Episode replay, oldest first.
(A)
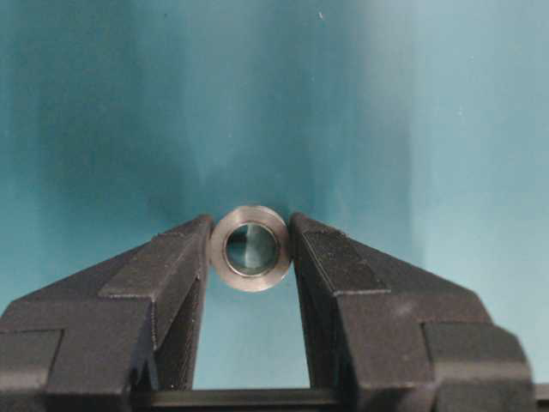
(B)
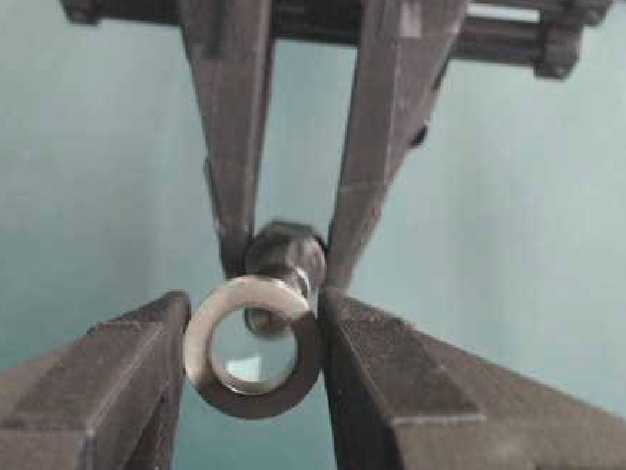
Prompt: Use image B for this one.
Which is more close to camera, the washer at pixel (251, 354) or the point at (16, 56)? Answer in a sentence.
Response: Of the washer at pixel (251, 354) and the point at (16, 56), the one in front from the camera's view is the washer at pixel (251, 354).

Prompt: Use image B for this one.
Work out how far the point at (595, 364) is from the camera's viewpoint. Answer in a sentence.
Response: In camera coordinates, the point at (595, 364) has a depth of 0.358 m.

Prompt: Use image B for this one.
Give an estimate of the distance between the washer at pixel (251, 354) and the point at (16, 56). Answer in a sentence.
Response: The distance from the washer at pixel (251, 354) to the point at (16, 56) is 0.192 m.

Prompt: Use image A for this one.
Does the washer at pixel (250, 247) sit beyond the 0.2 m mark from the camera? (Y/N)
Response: N

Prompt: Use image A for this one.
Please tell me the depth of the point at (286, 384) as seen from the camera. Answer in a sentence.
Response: Measured from the camera, the point at (286, 384) is 0.168 m away.

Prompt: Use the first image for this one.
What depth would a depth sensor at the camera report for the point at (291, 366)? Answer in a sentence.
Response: In camera coordinates, the point at (291, 366) has a depth of 0.168 m.

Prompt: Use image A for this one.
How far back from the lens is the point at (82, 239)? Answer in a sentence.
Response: Measured from the camera, the point at (82, 239) is 0.162 m away.

